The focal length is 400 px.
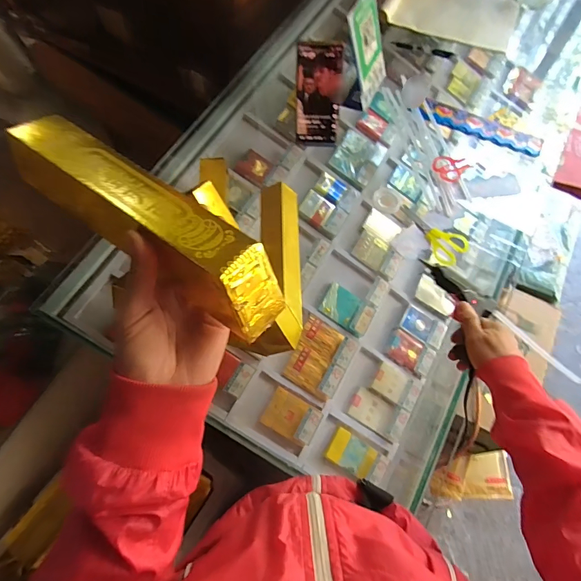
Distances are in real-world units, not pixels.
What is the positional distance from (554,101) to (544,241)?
0.39 meters

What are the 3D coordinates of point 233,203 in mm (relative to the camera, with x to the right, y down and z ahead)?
(-104, -157, 719)

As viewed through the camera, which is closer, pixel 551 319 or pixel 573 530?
pixel 573 530

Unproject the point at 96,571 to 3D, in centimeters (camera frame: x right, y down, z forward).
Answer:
(-12.4, 18.0, 25.4)

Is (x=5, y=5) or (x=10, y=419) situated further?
(x=5, y=5)

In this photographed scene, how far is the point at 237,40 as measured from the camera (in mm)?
1063

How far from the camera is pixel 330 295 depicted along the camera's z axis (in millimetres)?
736

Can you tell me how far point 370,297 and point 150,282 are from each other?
0.54 m

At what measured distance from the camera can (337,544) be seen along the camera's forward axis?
271 millimetres

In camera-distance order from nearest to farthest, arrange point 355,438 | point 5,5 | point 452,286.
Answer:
1. point 452,286
2. point 355,438
3. point 5,5

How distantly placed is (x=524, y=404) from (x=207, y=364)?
0.33 m

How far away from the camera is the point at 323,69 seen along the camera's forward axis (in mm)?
619

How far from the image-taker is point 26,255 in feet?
1.99

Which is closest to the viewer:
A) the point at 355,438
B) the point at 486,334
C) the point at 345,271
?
the point at 486,334

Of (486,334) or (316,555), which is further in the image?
(486,334)

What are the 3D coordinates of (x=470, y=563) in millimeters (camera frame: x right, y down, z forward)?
(521, 790, 1145)

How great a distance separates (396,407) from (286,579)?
0.51m

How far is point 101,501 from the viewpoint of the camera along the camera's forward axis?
0.808 feet

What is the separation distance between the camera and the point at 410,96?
2.364 feet

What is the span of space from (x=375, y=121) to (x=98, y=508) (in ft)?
2.67

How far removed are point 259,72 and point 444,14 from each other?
16.28 inches

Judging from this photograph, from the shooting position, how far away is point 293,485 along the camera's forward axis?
418 millimetres

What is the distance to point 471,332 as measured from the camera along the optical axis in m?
0.48
